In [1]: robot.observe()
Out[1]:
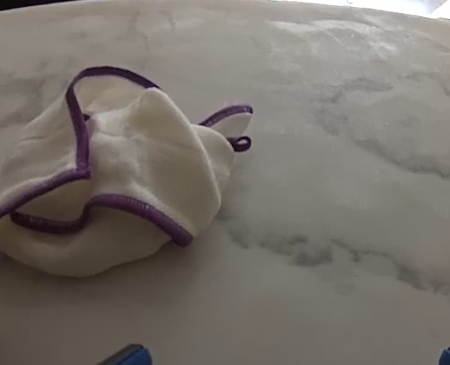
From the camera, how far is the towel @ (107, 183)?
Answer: Roughly 0.191 metres from the viewpoint.
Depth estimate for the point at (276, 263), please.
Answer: It's roughly 0.209 metres from the lens.
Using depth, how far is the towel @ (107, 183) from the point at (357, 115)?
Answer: Roughly 0.178 metres in a straight line.
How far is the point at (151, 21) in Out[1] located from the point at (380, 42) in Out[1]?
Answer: approx 0.211 metres
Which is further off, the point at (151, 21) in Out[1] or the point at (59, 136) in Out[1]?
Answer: The point at (151, 21) in Out[1], it's more distant.
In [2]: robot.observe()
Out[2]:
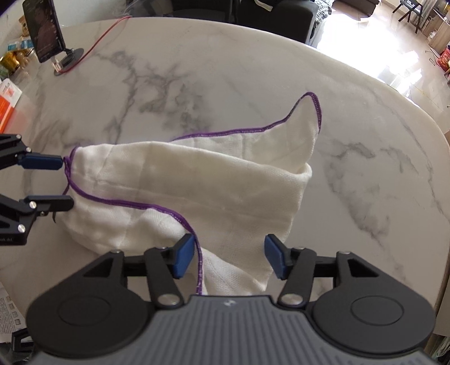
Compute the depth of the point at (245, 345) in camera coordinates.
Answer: That's 0.039 metres.
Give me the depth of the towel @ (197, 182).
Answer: The depth is 0.186 metres.
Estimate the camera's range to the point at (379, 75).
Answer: 1.242 metres, roughly.
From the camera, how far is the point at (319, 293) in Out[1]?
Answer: Roughly 0.196 metres.
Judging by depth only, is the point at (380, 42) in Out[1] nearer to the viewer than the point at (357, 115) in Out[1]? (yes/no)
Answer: No.
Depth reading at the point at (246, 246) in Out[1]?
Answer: Somewhere near 0.217 metres.
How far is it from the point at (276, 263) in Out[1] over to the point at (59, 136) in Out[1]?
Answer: Just about 0.126 metres.
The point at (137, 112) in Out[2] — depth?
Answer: 0.231 metres.
